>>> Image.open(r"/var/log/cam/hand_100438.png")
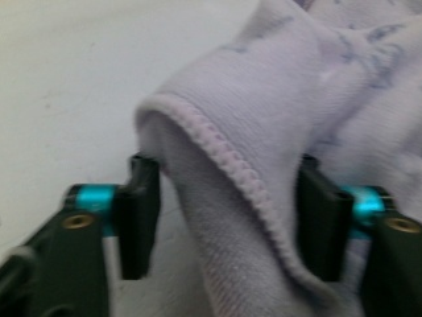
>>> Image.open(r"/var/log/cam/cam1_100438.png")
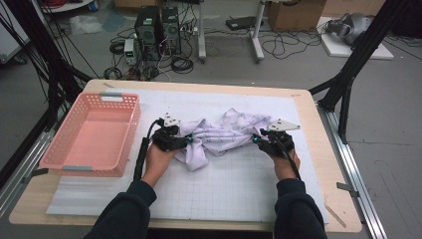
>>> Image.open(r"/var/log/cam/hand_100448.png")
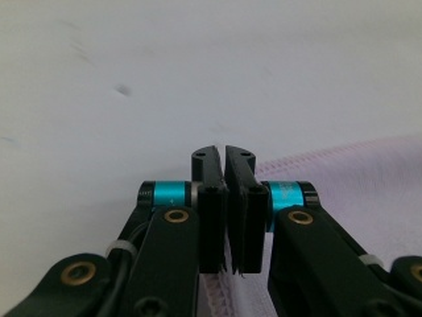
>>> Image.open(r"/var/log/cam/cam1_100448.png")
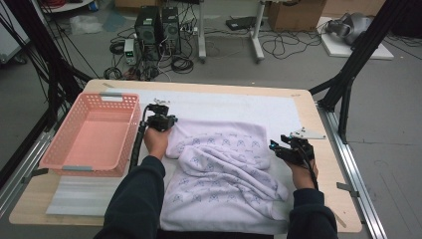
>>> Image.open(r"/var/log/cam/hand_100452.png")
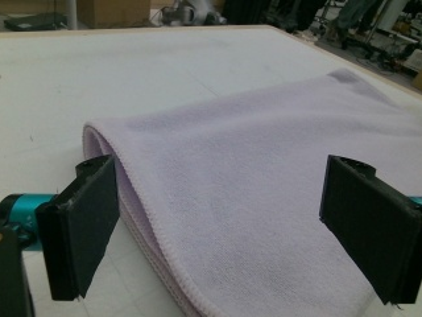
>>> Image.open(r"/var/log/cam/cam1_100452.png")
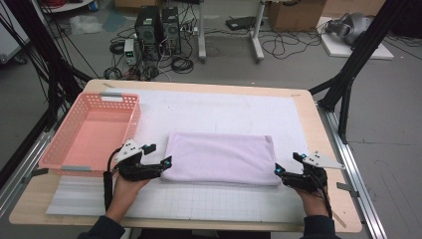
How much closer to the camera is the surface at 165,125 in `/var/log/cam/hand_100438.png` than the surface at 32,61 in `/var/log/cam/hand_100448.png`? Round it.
0.07 m

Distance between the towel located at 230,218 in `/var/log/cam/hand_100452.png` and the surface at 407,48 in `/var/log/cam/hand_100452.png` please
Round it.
3.73 m

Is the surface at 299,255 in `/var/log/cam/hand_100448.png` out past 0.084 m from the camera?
No

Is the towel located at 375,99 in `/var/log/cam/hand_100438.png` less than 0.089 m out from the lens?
No

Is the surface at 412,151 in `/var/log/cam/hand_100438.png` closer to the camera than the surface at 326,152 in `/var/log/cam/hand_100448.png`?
Yes

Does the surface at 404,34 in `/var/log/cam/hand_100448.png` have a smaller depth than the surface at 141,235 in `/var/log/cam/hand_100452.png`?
No

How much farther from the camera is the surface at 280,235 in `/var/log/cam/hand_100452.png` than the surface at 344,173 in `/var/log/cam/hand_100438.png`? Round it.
0.07 m

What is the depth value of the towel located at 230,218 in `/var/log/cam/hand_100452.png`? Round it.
0.19 m

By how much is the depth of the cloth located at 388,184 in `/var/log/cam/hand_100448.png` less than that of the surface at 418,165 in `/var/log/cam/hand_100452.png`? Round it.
0.15 m

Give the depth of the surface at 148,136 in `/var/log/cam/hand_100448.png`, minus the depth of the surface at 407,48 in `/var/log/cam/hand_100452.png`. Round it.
-2.96 m

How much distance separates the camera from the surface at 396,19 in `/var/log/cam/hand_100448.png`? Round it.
0.22 m

